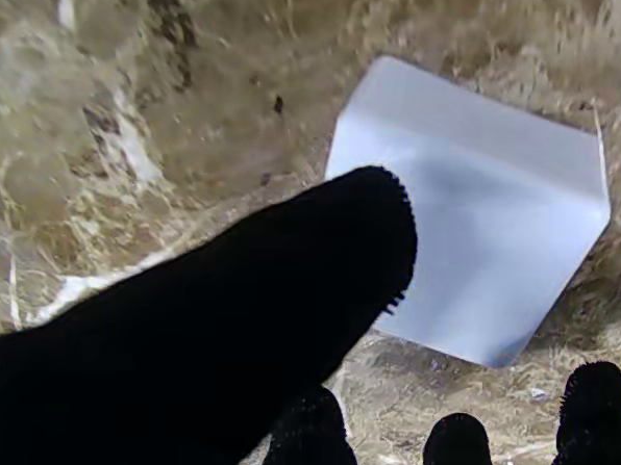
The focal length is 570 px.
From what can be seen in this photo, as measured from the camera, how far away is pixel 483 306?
0.130 meters

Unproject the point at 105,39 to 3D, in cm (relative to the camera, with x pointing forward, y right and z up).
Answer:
(15.4, -4.9, 4.7)

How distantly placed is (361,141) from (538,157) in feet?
0.125

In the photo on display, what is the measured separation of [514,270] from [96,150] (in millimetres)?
121

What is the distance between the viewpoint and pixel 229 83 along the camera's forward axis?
15.1cm

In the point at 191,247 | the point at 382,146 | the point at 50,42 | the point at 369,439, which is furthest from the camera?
the point at 369,439

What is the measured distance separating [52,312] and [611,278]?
0.636 feet

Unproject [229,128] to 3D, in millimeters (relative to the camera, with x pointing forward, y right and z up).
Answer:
(158, -20, 27)

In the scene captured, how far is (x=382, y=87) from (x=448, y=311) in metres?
0.054

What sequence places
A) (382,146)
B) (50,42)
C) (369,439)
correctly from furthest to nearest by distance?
1. (369,439)
2. (50,42)
3. (382,146)

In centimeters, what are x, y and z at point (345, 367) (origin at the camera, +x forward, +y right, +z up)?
(20.4, 1.3, -4.9)

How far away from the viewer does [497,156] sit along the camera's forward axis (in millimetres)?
113

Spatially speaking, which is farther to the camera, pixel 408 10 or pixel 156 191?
pixel 156 191

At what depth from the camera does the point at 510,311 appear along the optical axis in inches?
5.07

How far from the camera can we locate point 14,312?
9.22 inches

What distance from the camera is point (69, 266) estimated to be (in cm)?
20.8

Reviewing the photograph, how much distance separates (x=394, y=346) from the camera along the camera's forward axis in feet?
0.629

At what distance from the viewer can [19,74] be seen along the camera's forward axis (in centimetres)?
16.8

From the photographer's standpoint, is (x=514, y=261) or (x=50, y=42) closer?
(x=514, y=261)

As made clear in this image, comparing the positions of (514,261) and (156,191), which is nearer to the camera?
(514,261)

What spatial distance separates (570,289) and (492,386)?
5.1 cm

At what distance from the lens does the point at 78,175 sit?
0.600ft
